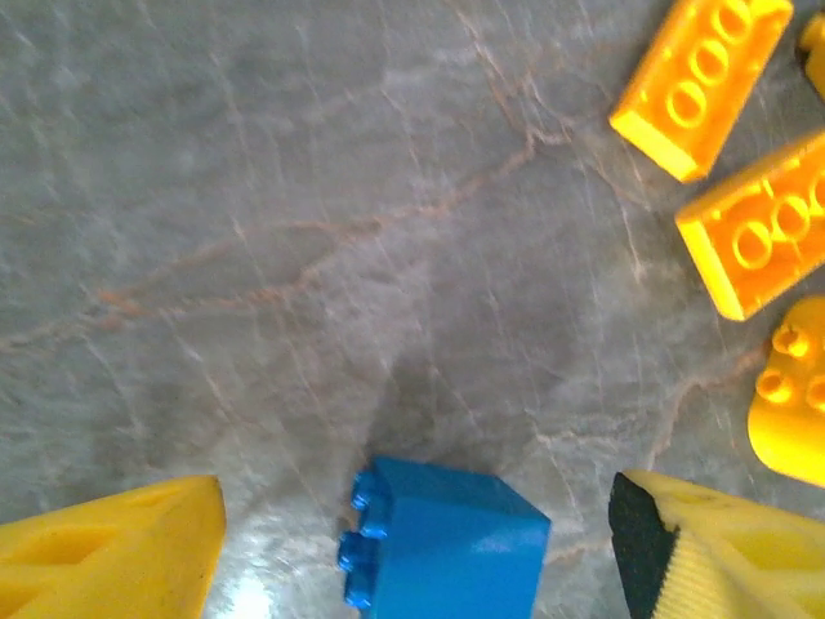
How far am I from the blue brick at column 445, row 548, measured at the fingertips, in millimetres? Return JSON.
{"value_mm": 27}
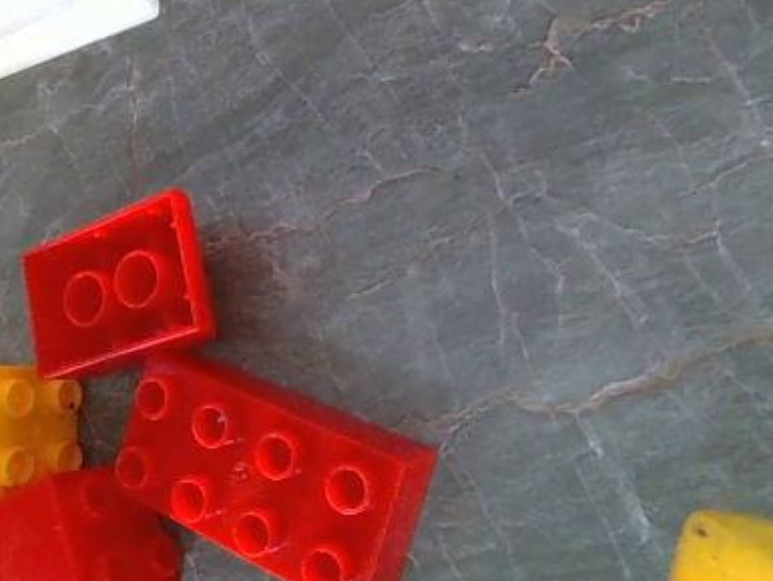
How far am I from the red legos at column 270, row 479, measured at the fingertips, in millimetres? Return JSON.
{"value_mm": 62}
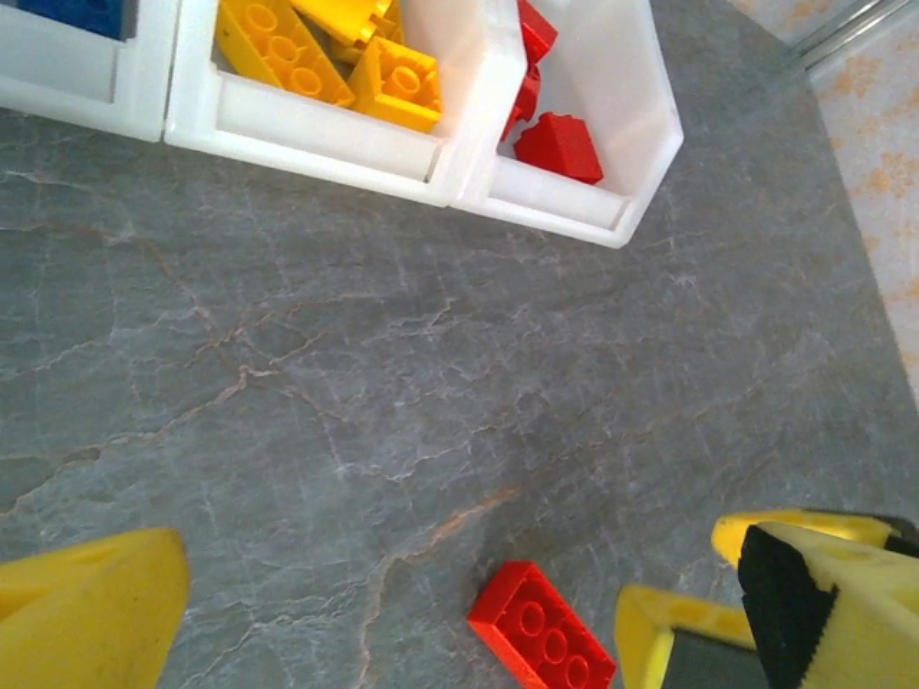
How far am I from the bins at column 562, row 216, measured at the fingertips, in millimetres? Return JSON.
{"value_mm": 233}
